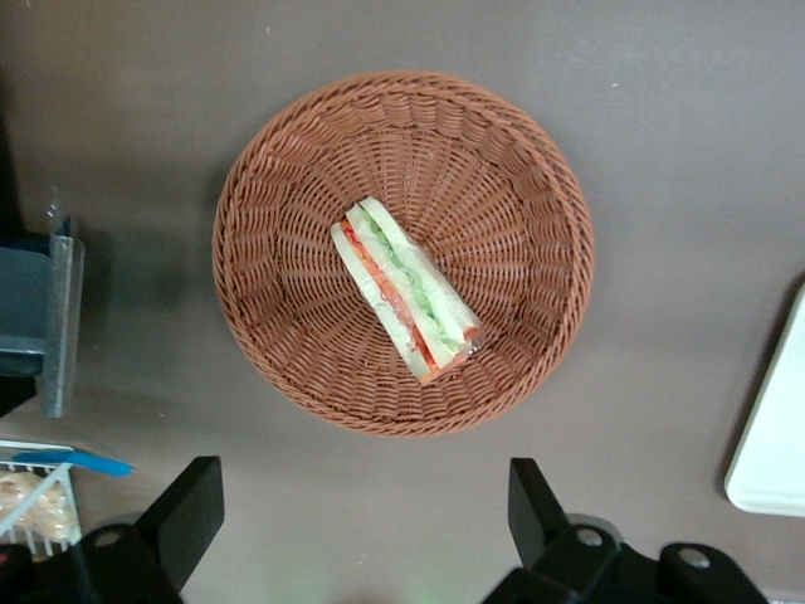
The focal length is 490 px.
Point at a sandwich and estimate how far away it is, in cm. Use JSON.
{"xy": [405, 291], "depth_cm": 33.9}
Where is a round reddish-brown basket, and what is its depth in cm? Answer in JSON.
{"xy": [252, 252], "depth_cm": 40.1}
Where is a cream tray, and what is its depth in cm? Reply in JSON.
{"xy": [775, 428], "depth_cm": 46.8}
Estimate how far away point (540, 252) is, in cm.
40.0
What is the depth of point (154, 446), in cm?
51.9
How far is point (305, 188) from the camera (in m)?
0.399
